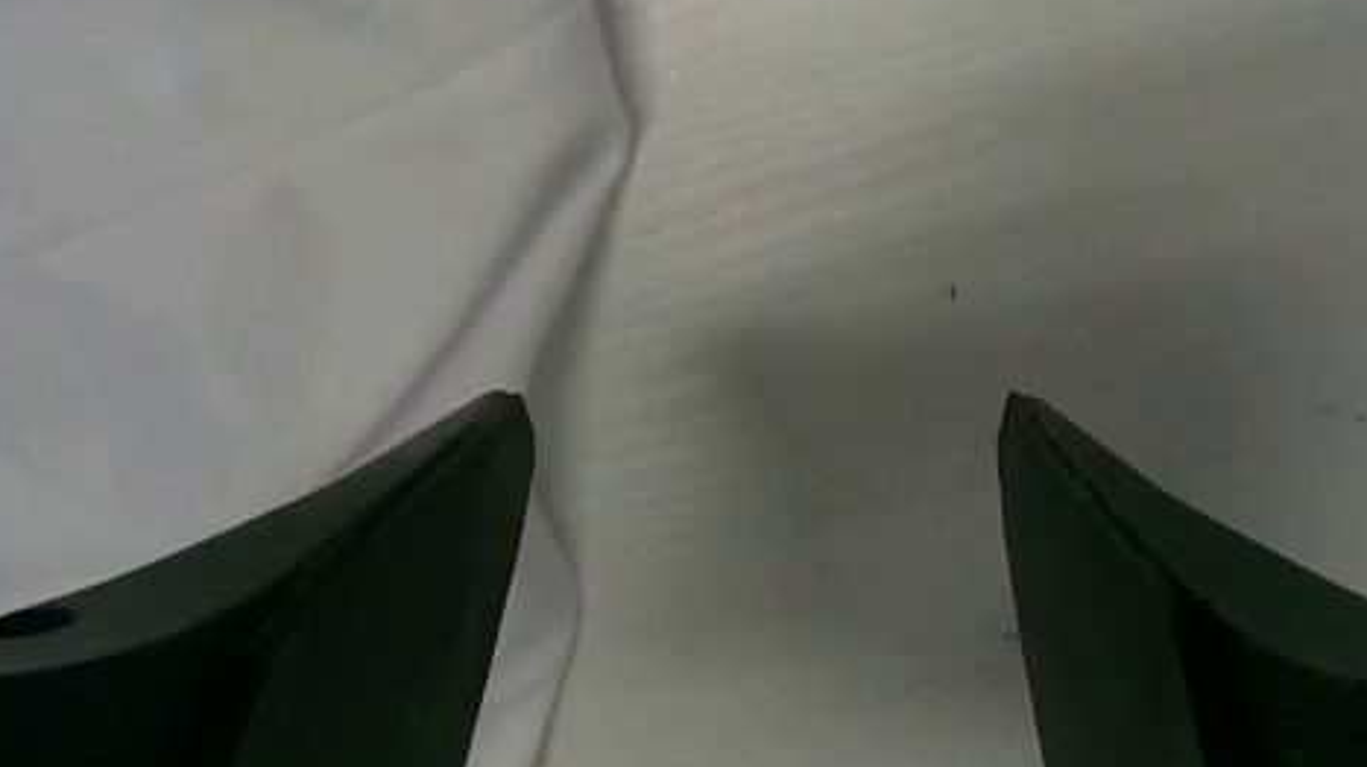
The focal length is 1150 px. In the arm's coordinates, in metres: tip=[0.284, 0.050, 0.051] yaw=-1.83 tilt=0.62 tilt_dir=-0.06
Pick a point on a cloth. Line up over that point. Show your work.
Cloth: pixel (256, 127)
Going straight down, the gripper lands at: (810, 330)
Offset right in the image ≈ -0.094 m
Offset up in the image ≈ 0.031 m
Image right, in the arm's axes = (cos(yaw), sin(yaw)) = (cos(-1.83), sin(-1.83)) = (-0.256, -0.967)
Image up, in the arm's axes = (-sin(yaw), cos(yaw)) = (0.967, -0.256)
Move = offset right × image right + offset up × image up = -0.094 × (-0.256, -0.967) + 0.031 × (0.967, -0.256) = (0.054, 0.083) m
Goal = tip + move = (0.284, 0.050) + (0.054, 0.083) = (0.338, 0.133) m
Distance to move = √(0.054² + 0.083²) = 0.099 m
Already lined up (within 0.02 m)? 0.099 ≥ 0.02, so no
